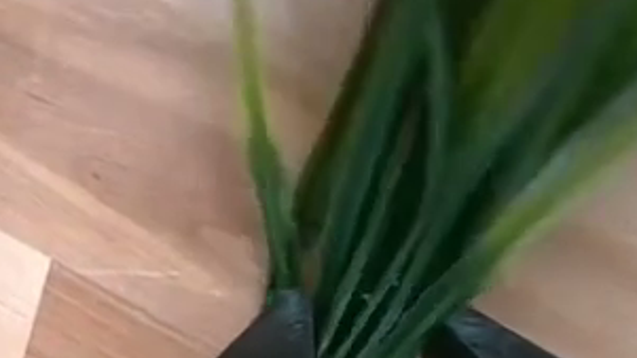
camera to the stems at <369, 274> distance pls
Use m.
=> 0.11 m
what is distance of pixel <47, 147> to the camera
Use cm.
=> 11 cm
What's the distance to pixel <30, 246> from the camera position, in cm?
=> 12 cm
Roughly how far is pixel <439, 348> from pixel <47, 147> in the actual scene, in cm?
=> 7 cm
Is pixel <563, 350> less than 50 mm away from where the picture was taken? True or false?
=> False
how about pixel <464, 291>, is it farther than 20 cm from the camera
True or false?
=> False
